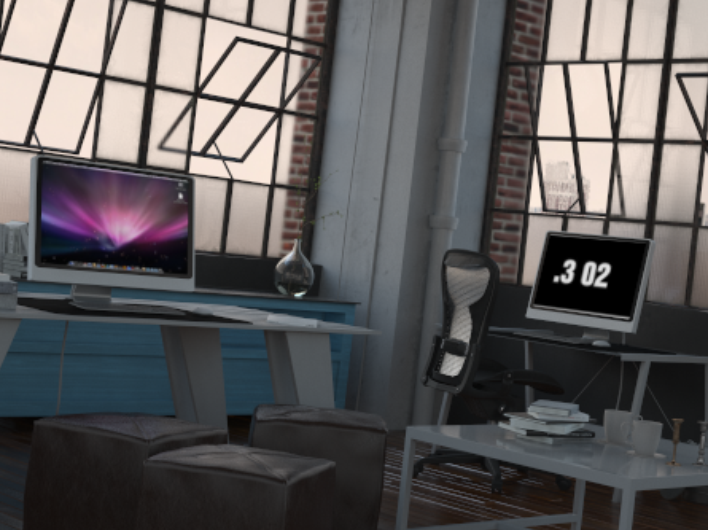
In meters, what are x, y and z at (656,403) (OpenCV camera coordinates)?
(1.60, 0.74, 7.39)

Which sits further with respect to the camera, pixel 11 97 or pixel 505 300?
pixel 505 300

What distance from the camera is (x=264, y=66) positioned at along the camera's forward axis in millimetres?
8209

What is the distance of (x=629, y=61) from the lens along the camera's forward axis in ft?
25.8

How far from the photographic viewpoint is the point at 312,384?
5.89 m

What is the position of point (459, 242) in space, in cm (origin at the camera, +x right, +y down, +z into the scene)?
(63, -13, 848)

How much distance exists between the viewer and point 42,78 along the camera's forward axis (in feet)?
24.8

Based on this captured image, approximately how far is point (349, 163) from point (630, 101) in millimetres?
1780

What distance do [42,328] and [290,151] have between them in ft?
7.66

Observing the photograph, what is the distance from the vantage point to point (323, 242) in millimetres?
8716

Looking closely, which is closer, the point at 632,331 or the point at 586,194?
the point at 632,331

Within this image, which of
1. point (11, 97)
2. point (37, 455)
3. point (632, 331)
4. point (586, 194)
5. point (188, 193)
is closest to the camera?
point (37, 455)

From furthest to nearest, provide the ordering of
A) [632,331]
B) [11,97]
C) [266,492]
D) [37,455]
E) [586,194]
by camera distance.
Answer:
[586,194]
[11,97]
[632,331]
[37,455]
[266,492]

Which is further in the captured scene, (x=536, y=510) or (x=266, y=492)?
(x=536, y=510)

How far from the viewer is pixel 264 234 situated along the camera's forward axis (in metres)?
8.59

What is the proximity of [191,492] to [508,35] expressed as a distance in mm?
5196

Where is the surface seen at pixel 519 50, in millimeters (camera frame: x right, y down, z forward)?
(1007, -1311, 8521)

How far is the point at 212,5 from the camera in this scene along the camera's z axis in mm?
8201

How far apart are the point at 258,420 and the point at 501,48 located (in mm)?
4265

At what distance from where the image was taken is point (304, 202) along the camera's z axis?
8.77 metres

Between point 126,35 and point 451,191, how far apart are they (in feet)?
6.62

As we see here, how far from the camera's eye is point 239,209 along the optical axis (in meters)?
8.45

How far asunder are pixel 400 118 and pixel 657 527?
327 centimetres
